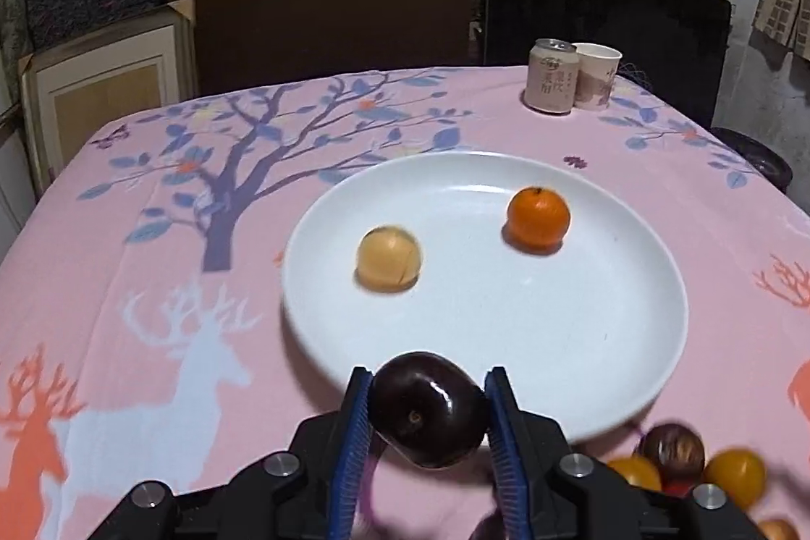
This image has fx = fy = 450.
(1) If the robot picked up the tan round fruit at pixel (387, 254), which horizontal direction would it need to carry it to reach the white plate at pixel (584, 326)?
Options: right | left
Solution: right
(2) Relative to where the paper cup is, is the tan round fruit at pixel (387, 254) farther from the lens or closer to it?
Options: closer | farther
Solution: closer
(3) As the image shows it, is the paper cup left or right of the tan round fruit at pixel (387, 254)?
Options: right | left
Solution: right
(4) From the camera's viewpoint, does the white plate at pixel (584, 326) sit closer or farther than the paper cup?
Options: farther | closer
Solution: closer
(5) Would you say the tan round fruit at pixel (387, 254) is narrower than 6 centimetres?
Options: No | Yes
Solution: Yes
